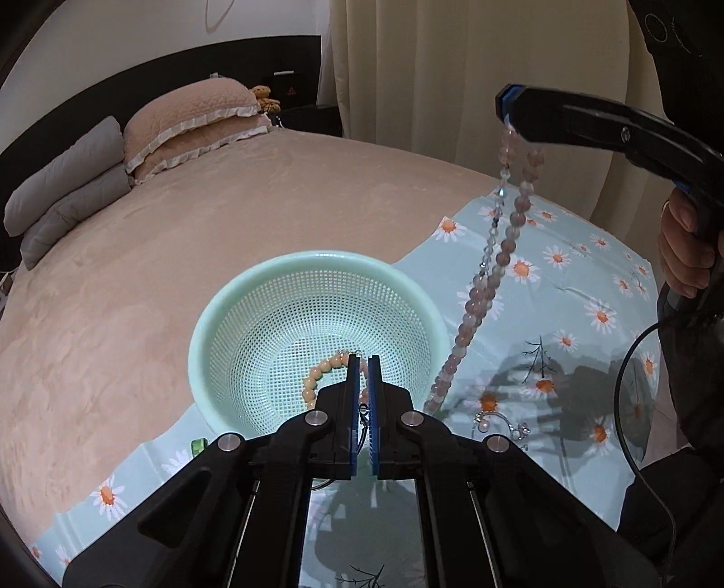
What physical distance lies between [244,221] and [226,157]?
58.8 centimetres

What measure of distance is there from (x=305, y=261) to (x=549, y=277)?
0.36 m

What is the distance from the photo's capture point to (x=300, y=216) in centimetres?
48.3

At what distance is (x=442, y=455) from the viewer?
62 mm

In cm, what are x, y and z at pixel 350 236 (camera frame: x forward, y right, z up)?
(43.4, -1.8, 9.2)

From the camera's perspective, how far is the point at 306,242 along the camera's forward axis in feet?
1.40

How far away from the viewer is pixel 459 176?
66.5 cm

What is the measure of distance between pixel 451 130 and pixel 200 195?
1.11 metres

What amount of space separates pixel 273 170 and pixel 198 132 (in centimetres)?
64.7

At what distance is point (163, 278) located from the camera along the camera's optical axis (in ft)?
1.22

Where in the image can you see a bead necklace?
(475, 299)

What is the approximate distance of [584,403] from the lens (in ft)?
0.74

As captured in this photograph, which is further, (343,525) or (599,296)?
(599,296)

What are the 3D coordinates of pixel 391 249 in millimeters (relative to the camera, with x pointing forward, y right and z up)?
(409, 43, 68)

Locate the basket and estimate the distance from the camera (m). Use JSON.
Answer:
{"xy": [254, 290], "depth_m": 0.262}

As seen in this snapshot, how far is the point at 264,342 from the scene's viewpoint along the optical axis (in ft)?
0.94

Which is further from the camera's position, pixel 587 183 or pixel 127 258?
pixel 587 183

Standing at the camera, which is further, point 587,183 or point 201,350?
point 587,183

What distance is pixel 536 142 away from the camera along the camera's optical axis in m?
0.06
